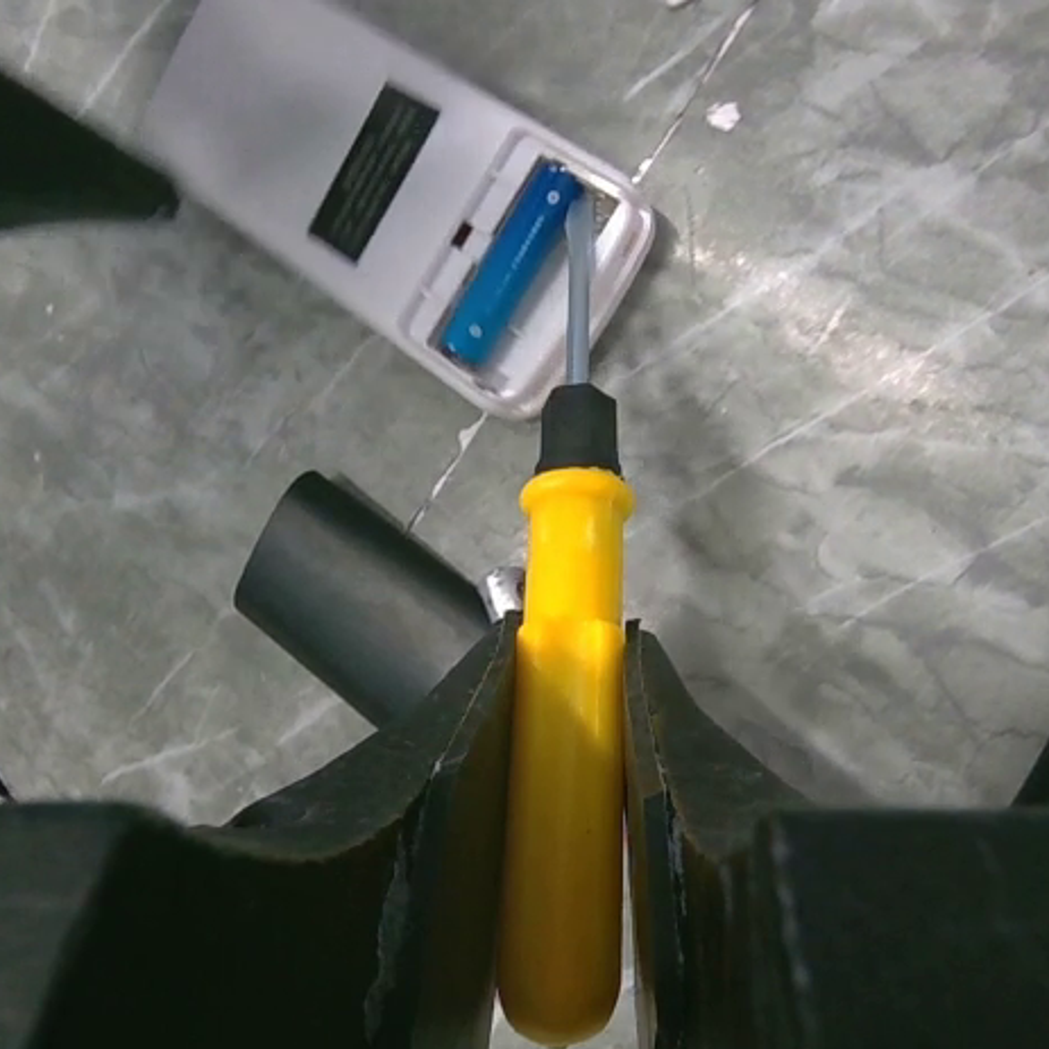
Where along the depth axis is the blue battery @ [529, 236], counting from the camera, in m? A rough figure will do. Depth: 0.18 m.
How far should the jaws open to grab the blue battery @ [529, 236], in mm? 11 mm, roughly.
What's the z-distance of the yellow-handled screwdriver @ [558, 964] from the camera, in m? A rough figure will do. It's about 0.11 m away.
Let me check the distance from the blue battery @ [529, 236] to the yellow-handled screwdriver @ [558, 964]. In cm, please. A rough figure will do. It's about 13 cm.
